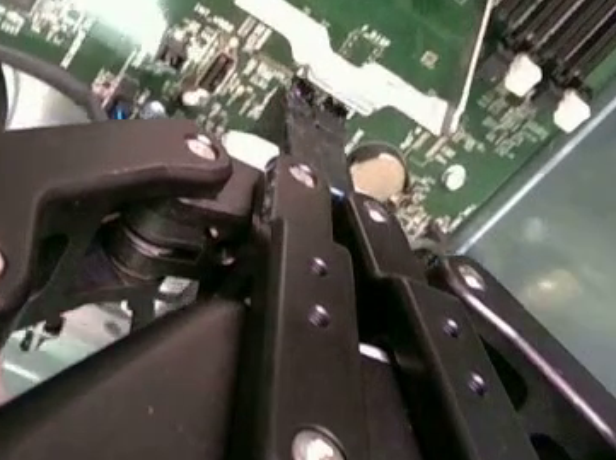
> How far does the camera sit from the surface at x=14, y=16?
roughly 18.4 centimetres
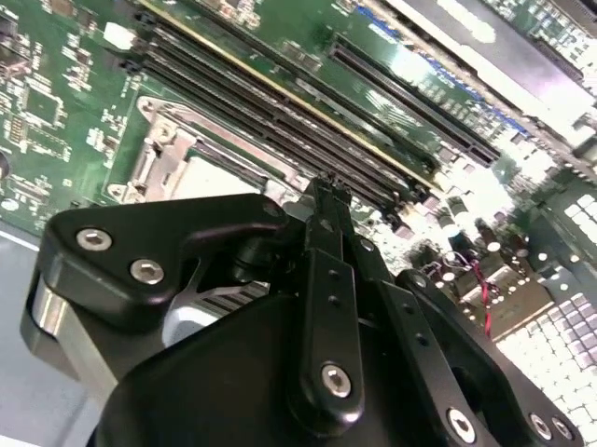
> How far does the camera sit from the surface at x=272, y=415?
roughly 6.0 centimetres
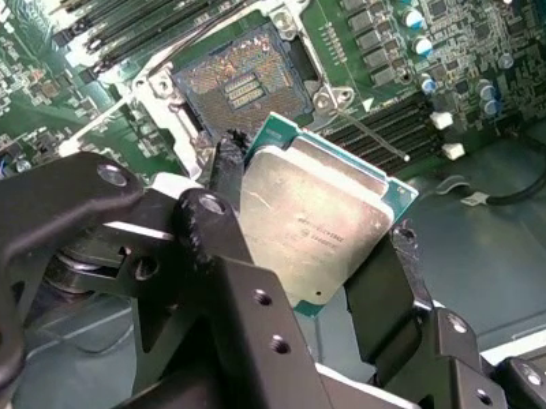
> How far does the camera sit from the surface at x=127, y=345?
roughly 32.4 centimetres
